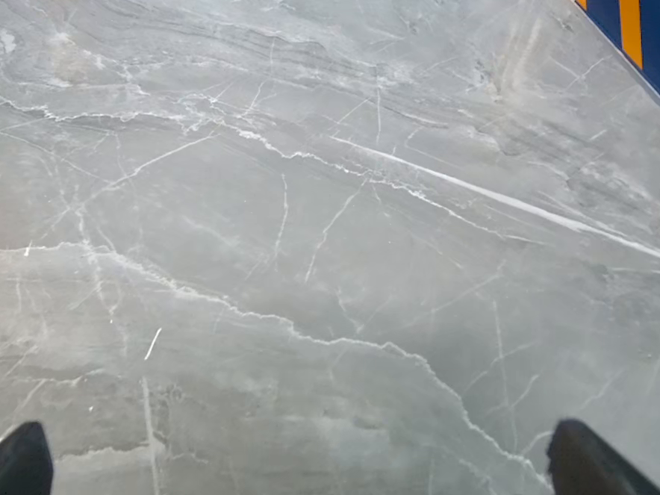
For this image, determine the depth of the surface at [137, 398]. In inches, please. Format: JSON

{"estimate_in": 7.2}

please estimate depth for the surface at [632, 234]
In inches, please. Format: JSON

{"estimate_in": 9.4}

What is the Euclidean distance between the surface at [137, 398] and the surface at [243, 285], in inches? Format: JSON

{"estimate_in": 2.1}

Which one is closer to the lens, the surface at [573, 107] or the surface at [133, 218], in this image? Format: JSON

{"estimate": "surface at [133, 218]"}

